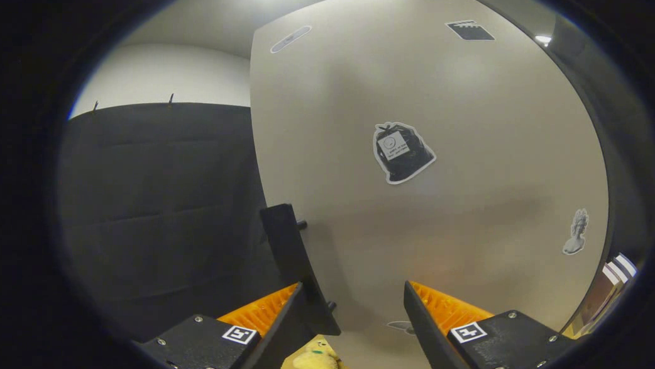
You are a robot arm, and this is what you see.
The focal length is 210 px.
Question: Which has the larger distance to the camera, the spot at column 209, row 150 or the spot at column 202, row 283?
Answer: spot at column 209, row 150

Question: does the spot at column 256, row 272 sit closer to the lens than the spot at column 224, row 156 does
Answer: Yes.

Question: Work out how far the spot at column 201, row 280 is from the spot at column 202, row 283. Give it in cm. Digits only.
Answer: 1.6

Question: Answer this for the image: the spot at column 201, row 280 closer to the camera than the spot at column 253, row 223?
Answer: Yes.

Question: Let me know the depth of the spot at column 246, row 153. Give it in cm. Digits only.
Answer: 104.1

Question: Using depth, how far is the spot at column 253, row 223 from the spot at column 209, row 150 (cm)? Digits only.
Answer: 47.5

